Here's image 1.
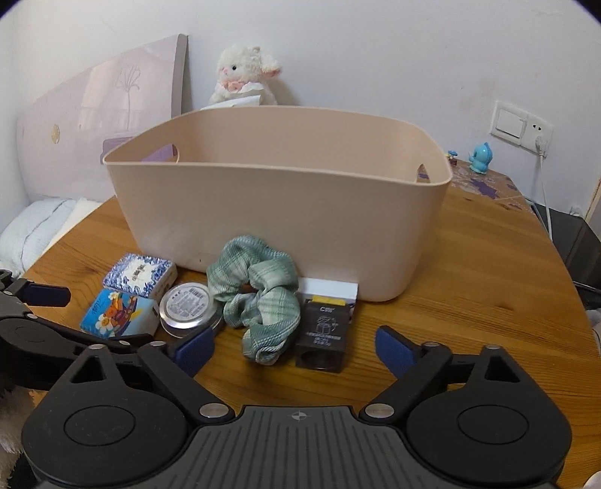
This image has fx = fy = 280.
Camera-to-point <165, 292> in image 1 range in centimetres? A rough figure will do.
approx. 23 cm
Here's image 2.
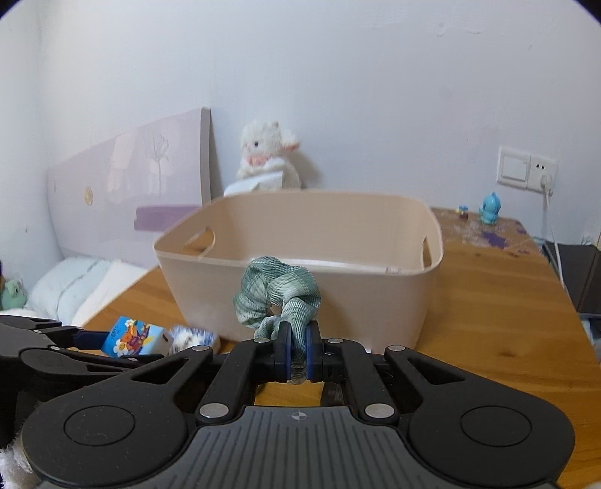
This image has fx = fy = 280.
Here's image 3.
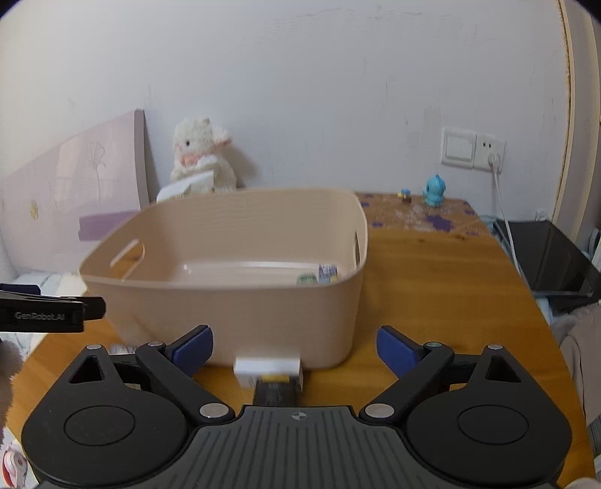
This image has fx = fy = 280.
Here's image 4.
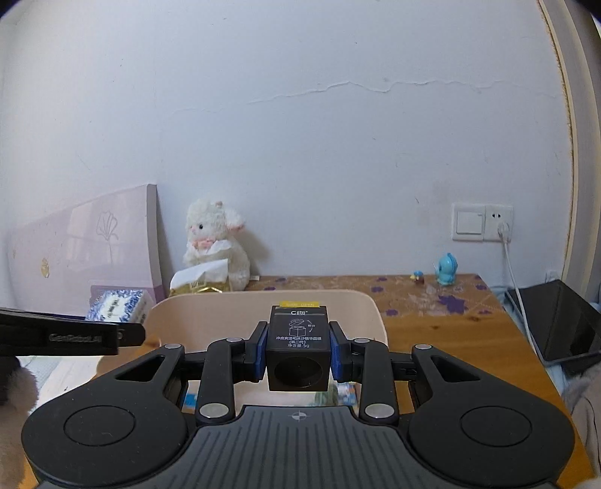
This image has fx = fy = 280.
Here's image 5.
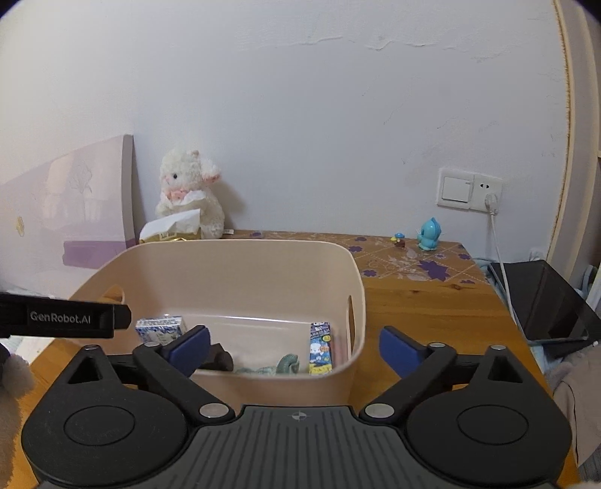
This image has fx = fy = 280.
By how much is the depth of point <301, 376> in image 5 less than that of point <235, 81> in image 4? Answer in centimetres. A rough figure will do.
42 cm
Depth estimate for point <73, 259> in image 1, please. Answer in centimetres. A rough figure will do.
approx. 27 cm
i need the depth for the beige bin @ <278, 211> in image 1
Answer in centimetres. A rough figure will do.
approx. 17 cm
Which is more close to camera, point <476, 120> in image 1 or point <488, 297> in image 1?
point <488, 297> in image 1
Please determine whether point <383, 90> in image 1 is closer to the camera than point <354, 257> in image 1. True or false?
false
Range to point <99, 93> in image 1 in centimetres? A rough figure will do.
approx. 62 cm
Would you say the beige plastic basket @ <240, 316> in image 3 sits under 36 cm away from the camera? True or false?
true
